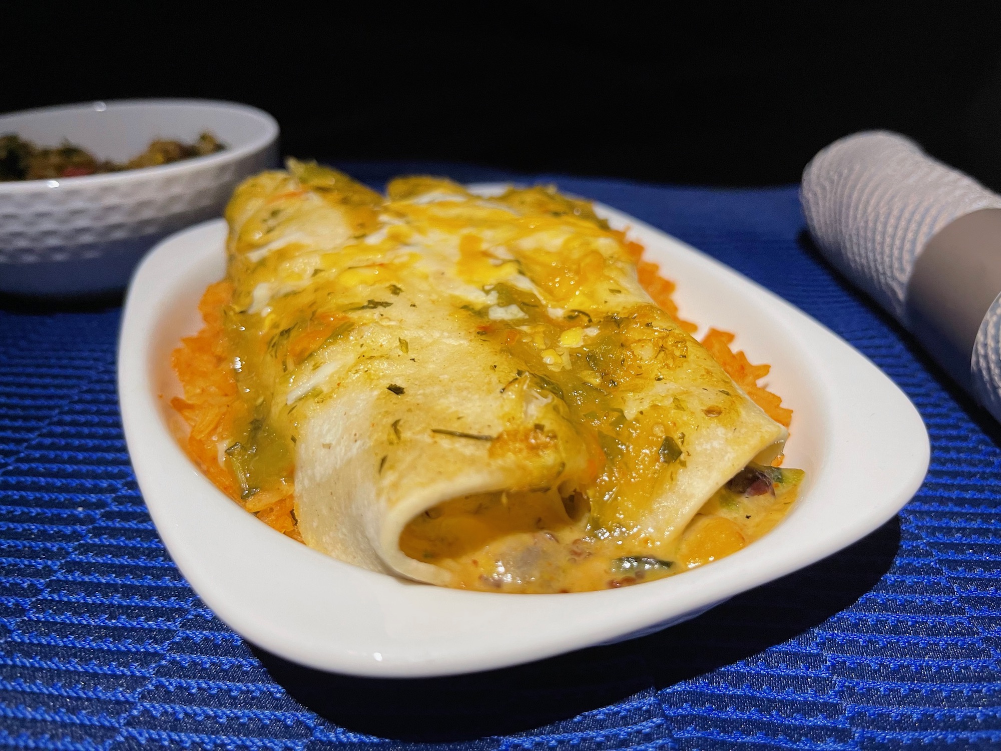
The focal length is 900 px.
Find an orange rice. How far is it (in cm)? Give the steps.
Location: (225, 406)
Edge pixels: (180, 411), (766, 366)
Size in pixels = √((766 − 180)² + (411 − 366)²) = 588 px
True size ≈ 16.7 cm
Distance from the camera = focal length × true size / size in pixels = 900 × 16.7 / 588 = 25.6 cm
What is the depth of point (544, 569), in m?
0.195
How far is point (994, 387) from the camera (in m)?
0.267
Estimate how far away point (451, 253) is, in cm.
25.8
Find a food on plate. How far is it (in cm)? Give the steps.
Location: (472, 390)
Edge pixels: (202, 305), (793, 490)
Size in pixels = √((793 − 202)² + (490 − 305)²) = 619 px
True size ≈ 15.1 cm
Distance from the camera = focal length × true size / size in pixels = 900 × 15.1 / 619 = 22.0 cm
